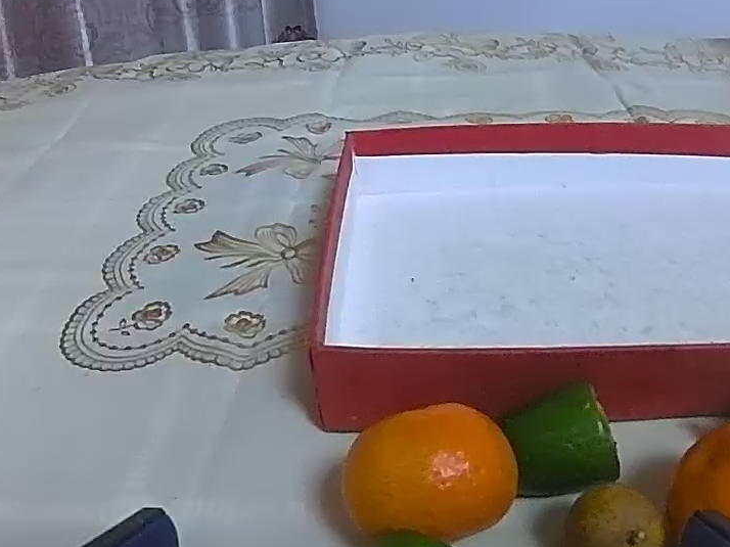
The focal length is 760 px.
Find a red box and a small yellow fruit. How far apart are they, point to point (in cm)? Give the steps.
Red box: at (495, 266), depth ≈ 32.5 cm
Small yellow fruit: at (614, 529), depth ≈ 18.4 cm
Difference across the image ≈ 7.9 cm
Depth difference = 32.5 - 18.4 = 14.1 cm
Straight-line distance = √(difference across the image² + depth difference²) = √(7.9² + 14.1²) = 16.2 cm
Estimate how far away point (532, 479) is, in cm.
21.0
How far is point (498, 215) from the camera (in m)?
0.36
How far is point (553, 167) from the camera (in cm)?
38.4
